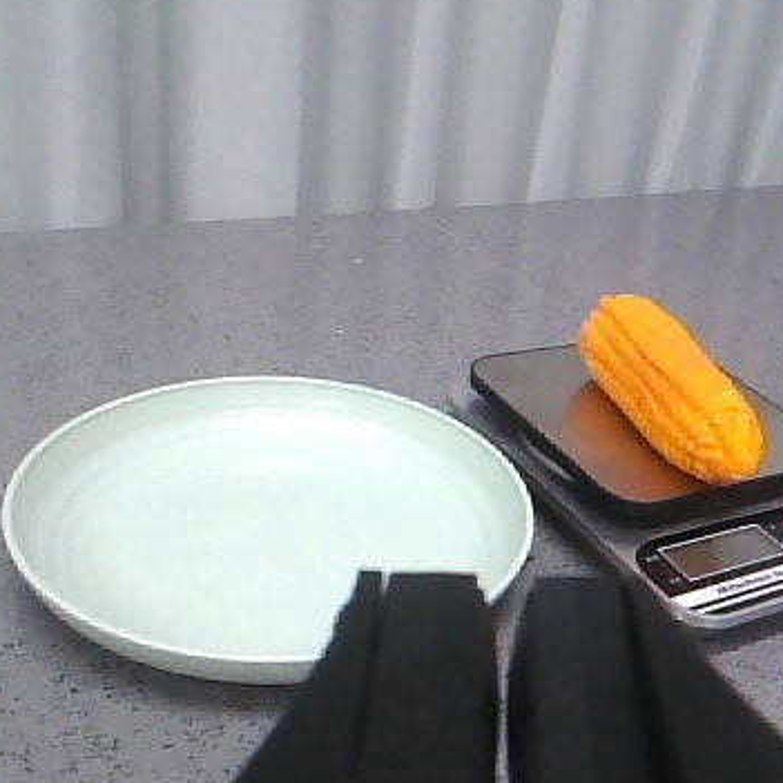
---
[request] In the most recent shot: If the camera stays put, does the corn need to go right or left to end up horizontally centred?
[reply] Left
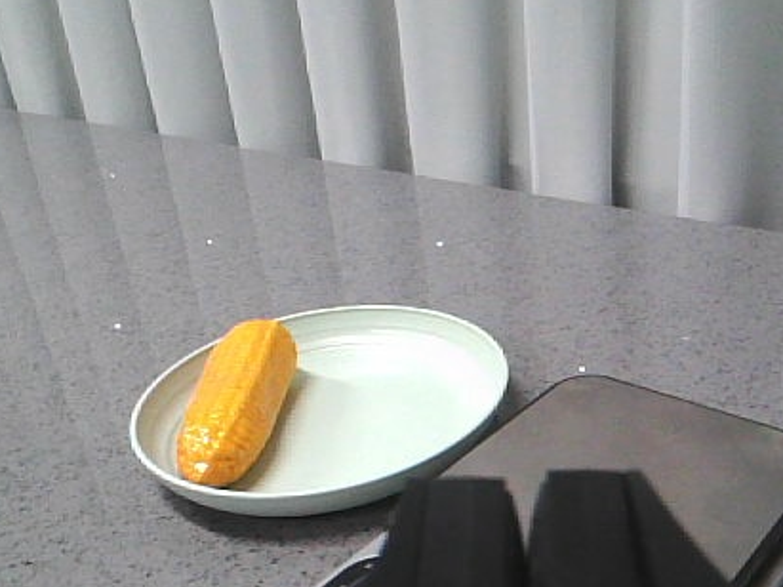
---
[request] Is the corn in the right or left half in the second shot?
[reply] Left
